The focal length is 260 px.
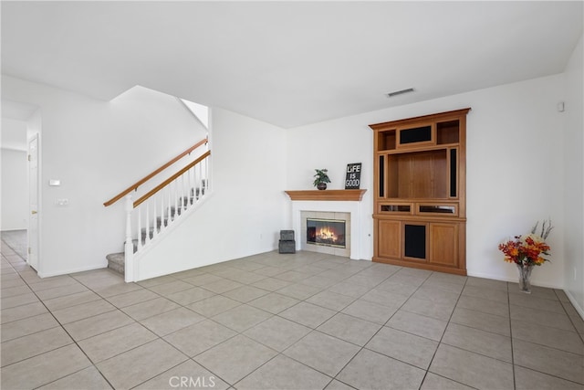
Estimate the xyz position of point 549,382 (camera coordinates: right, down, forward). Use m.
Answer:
(1.76, 1.28, 1.79)

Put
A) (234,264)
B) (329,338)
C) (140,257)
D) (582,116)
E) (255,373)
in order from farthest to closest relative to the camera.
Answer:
(234,264) > (140,257) > (582,116) > (329,338) > (255,373)

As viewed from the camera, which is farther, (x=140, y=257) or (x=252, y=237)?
(x=252, y=237)

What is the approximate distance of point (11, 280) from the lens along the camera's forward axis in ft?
12.7

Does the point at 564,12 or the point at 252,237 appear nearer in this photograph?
the point at 564,12

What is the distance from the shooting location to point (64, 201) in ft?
13.9

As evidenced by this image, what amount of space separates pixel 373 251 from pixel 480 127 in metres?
2.77

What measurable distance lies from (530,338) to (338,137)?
4.41m

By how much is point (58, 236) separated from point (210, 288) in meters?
2.69

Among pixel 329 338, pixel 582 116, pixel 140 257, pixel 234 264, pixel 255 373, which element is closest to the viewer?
pixel 255 373

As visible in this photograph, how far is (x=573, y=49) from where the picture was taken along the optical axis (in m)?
3.07

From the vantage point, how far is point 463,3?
233cm

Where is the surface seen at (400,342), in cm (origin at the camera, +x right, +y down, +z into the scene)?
(94, 128, 229)

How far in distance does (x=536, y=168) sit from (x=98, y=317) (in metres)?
5.87

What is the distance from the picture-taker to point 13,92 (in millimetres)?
3758

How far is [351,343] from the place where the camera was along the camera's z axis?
2.25 metres

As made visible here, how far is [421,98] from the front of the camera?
4.56 m

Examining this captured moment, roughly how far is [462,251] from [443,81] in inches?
105

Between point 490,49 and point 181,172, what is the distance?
4.70m

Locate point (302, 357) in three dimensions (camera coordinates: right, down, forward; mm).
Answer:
(82, 1275, 2062)

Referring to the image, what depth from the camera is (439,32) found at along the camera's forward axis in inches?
108

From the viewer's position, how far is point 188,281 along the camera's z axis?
3906mm

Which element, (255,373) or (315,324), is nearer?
(255,373)
